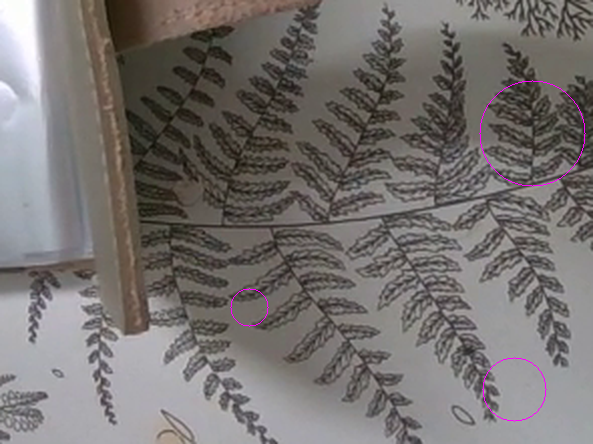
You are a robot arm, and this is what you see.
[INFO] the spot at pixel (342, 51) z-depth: 15.8 cm
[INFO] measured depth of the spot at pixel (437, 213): 15.5 cm
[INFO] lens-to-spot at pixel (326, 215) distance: 16.4 cm
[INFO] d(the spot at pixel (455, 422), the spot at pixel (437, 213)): 4.2 cm
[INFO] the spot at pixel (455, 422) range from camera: 16.0 cm
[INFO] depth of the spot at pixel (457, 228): 15.4 cm
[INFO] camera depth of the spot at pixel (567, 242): 14.7 cm
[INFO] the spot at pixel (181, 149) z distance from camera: 17.5 cm
